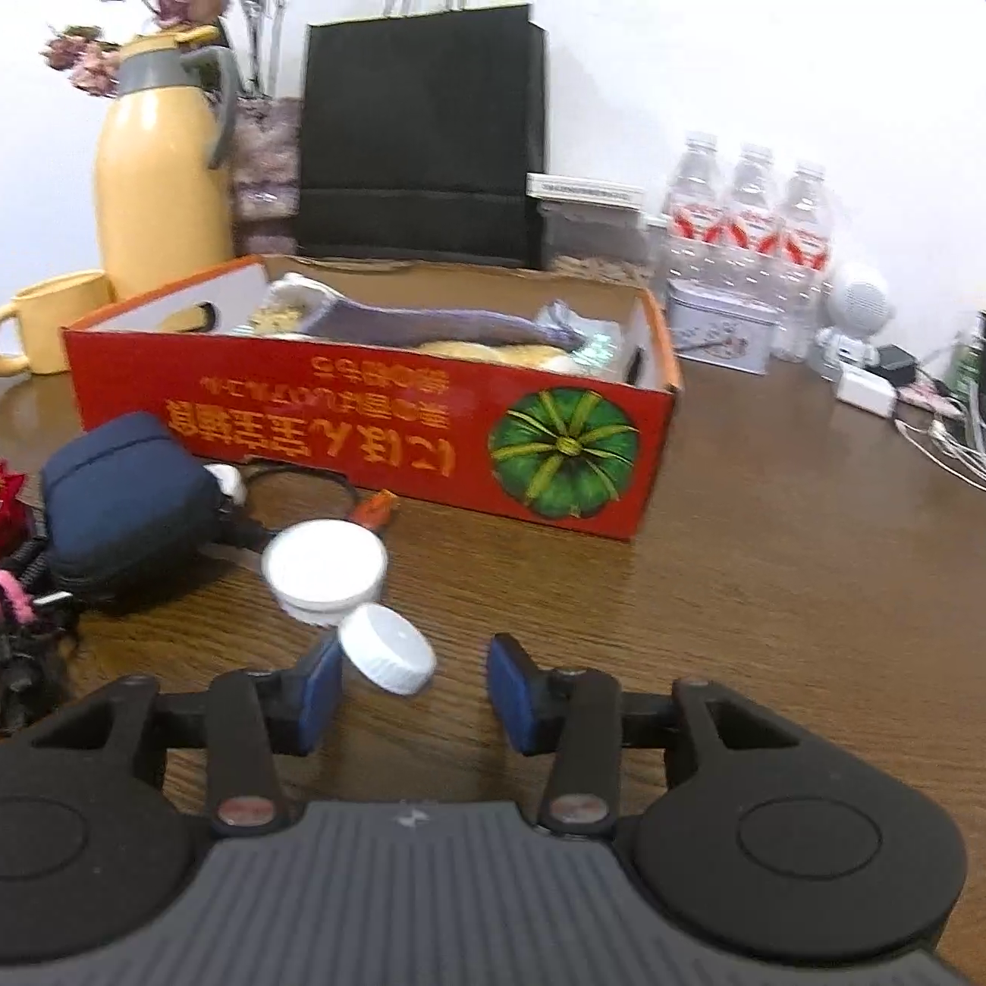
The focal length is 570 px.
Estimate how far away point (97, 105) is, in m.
0.655
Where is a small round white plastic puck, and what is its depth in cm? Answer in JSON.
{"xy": [377, 638], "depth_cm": 14.1}
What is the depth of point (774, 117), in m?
0.413
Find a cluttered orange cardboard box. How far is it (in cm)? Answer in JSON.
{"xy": [558, 440], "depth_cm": 22.0}
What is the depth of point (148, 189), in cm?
42.3
